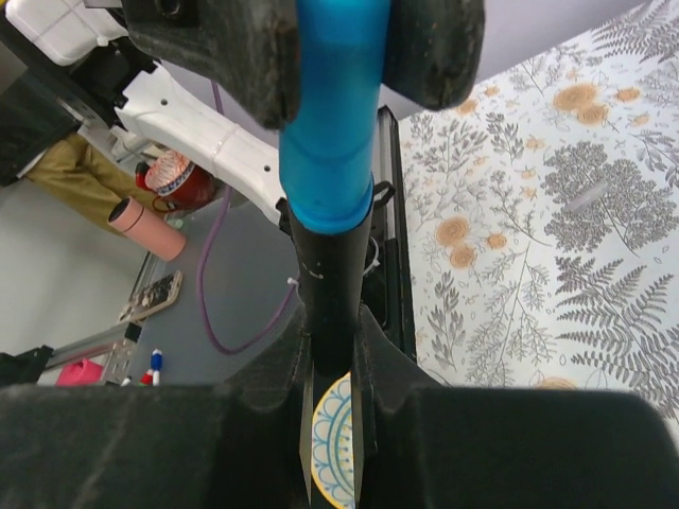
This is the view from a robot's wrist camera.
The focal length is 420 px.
depth of the surface at [194, 327]
No need to be exact. It's roughly 26 in from the lens.
Out of the surface at [119, 362] and the surface at [220, 369], which one is the farther away? The surface at [119, 362] is further.
What distance separates the surface at [631, 385] from the camera? No need to be exact. Close to 12 in.
How much more distant than the surface at [122, 379] is the surface at [11, 334]? No need to be exact. Estimated 46 in.
Roughly how far is the surface at [631, 385] from the surface at [621, 97] in the actual scene? No need to be exact. 13 in or so.
